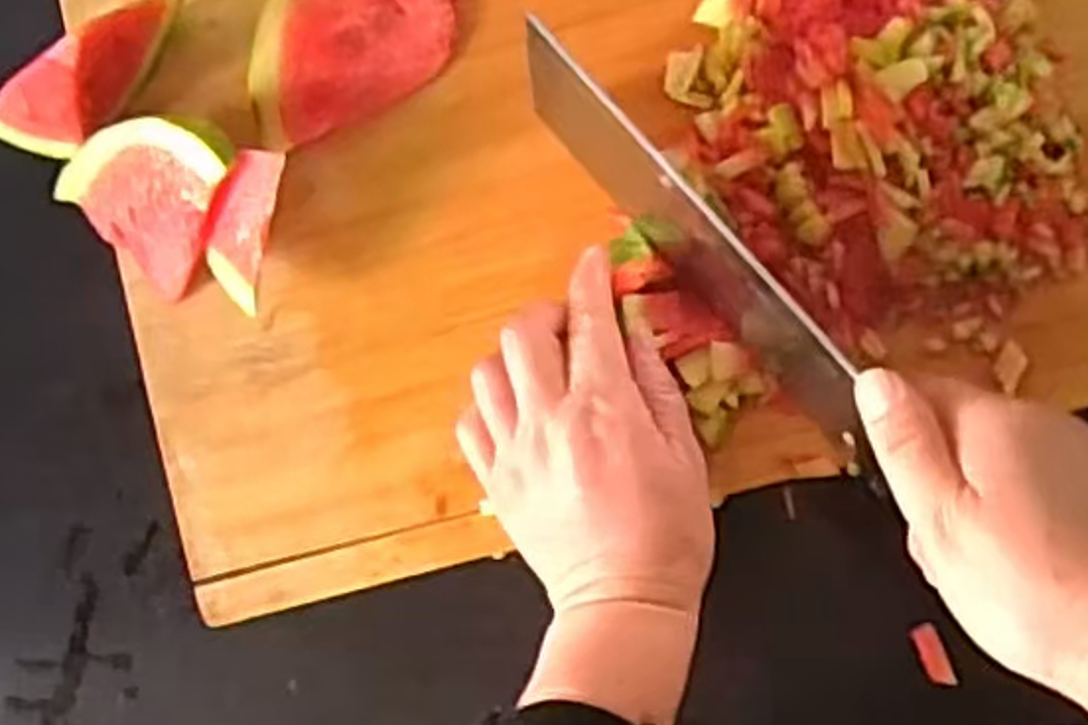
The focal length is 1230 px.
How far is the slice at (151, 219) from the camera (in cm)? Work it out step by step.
Opposite edges: (63, 166), (191, 285)
Real size ~ 7.3 cm
Size in the image = sqrt((191 - 63)**2 + (285 - 166)**2) = 175 px
Depth = focal length * real size / size in the image = 1230 * 7.3 / 175 = 51.3 cm
